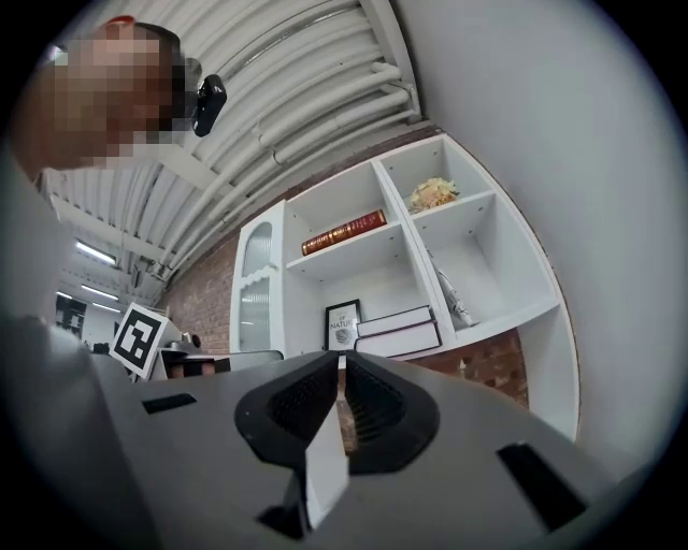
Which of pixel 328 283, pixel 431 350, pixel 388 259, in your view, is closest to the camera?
pixel 431 350

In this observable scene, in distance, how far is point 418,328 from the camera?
291 mm

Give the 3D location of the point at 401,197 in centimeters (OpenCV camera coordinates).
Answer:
(26.2, -35.0, 68.2)

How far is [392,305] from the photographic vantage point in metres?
0.578

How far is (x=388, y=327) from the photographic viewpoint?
317 millimetres

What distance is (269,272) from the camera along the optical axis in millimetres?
525

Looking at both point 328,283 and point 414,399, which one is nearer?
point 414,399

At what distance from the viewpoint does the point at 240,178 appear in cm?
119.5

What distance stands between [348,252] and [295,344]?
32.4 cm

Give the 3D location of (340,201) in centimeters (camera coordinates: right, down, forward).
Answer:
(-1.9, -32.2, 68.9)

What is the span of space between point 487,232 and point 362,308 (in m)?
0.519

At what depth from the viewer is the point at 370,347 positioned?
0.314 metres

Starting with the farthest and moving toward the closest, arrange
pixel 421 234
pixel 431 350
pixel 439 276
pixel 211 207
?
pixel 211 207 → pixel 421 234 → pixel 439 276 → pixel 431 350

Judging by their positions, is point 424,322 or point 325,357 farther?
point 424,322

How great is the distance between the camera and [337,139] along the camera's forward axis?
0.957m

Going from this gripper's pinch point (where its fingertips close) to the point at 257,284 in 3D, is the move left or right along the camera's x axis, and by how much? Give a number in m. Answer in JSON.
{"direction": "left", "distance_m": 0.310}

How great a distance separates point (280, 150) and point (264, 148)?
0.110 metres

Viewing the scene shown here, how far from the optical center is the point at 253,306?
0.529 meters

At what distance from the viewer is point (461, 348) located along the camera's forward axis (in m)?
0.482

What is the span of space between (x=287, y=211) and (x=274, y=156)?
695mm

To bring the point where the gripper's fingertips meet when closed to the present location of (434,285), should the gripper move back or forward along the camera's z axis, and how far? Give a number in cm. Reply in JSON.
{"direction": "forward", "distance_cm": 22.0}

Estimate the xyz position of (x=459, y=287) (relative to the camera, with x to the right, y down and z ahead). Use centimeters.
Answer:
(39.6, 4.8, 48.9)

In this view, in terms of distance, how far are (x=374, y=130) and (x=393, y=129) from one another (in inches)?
6.24

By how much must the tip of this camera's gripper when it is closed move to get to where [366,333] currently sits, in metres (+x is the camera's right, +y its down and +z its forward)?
(0.053, 0.075, 0.225)

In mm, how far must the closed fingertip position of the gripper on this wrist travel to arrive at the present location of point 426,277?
302

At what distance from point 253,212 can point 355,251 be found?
1422 millimetres

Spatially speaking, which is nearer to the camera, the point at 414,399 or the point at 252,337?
the point at 414,399
